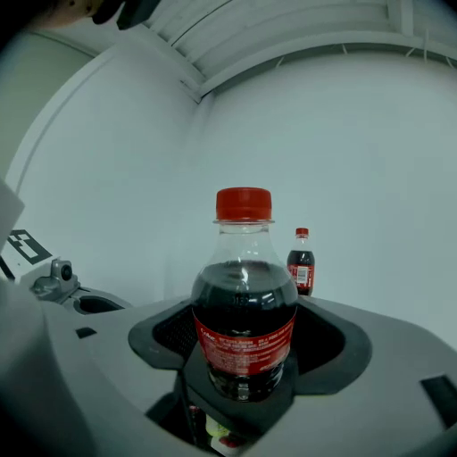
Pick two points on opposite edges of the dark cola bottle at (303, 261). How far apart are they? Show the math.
Physical size ≈ 5.7 cm
Opposite edges: (287, 261), (314, 261)
Size in the image = 314 - 287 = 27 px
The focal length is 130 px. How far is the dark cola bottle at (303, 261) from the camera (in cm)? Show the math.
Depth = focal length · physical size / size in the image = 130 · 5.7 / 27 = 27.4 cm
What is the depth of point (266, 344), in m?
0.064
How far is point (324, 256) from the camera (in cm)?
41.3
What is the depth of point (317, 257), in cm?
42.5
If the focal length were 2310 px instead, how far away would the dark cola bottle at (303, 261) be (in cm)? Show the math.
Depth = focal length · physical size / size in the image = 2310 · 5.7 / 27 = 487.7 cm
